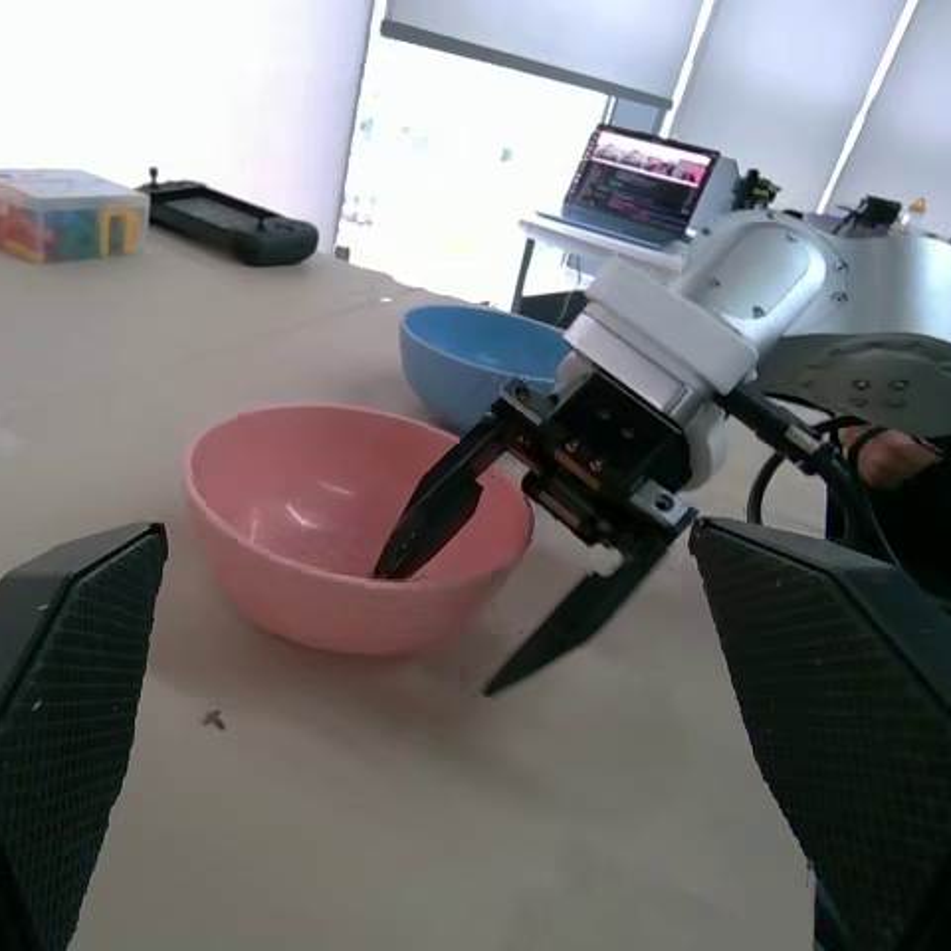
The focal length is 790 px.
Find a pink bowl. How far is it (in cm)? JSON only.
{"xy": [296, 490], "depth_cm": 35.4}
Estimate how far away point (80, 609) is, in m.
0.075
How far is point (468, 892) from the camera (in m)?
0.212
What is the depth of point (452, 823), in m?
0.230
